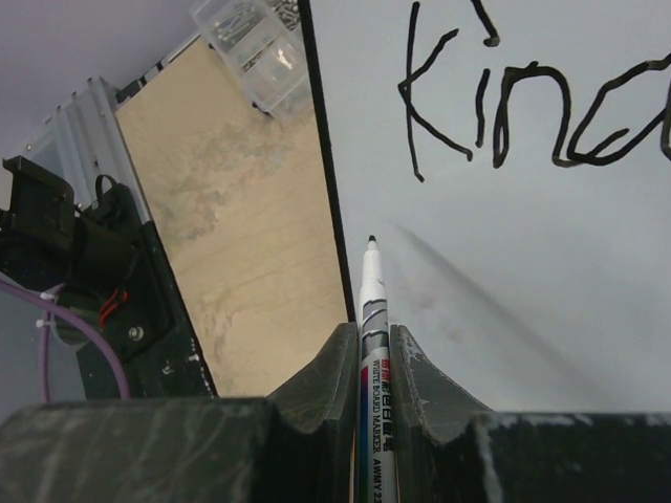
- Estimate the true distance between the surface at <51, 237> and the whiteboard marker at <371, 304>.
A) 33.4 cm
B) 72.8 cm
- A
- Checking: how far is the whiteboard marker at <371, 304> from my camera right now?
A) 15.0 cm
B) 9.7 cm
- A
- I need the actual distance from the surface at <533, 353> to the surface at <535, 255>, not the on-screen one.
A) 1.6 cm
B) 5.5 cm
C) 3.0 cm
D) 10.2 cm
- B
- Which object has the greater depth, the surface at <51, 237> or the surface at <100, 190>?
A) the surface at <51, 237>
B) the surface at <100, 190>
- B
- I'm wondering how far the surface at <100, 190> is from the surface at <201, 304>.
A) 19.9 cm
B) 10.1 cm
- A
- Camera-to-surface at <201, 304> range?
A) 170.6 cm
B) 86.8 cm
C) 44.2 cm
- C
